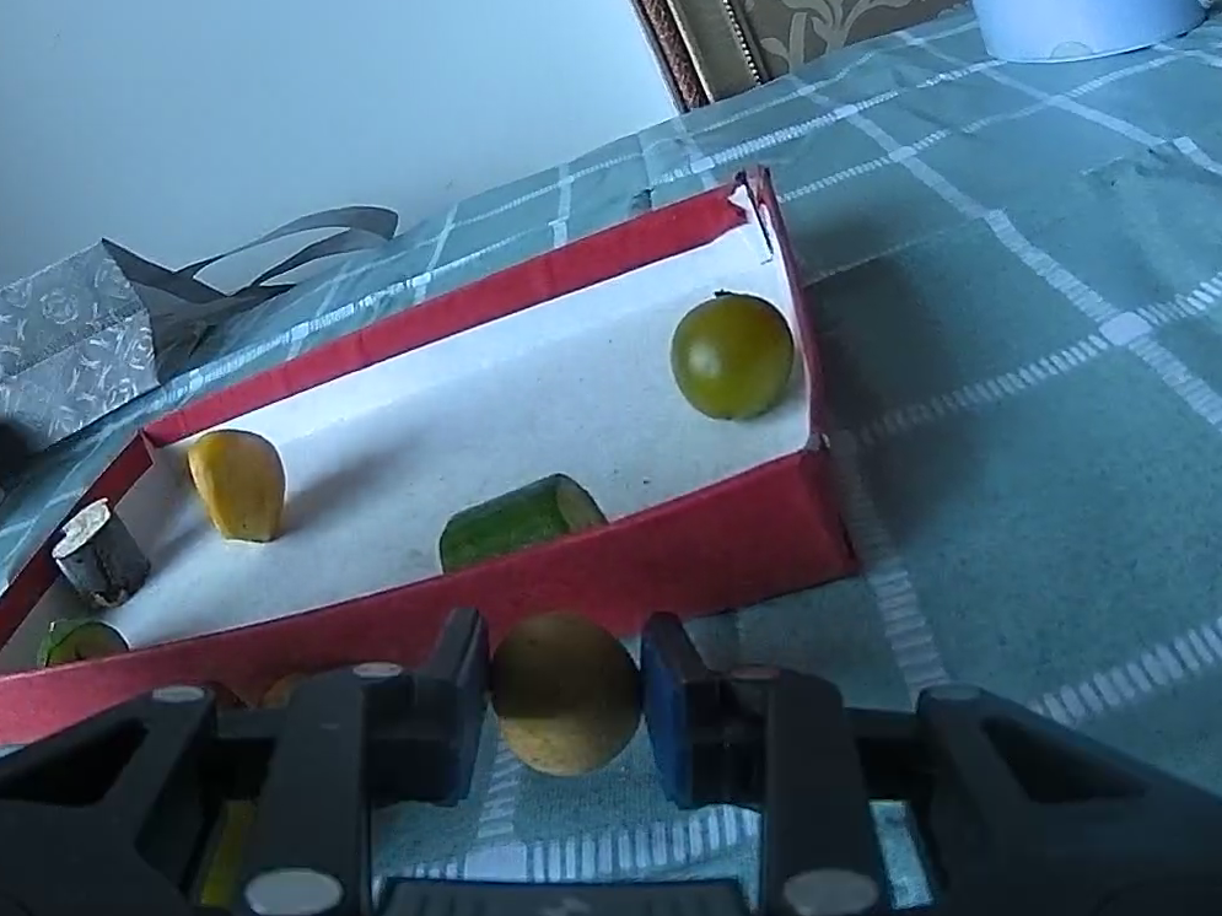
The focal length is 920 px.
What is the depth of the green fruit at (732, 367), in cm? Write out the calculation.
Real span: about 3.5 cm
Edges: (732, 294), (732, 419)
Span in pixels = 419 - 294 = 125 px
Distance from the camera = focal length * real span / span in pixels = 920 * 3.5 / 125 = 25.8 cm
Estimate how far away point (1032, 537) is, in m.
0.177
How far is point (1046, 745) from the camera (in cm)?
7.3
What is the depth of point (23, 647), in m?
0.314
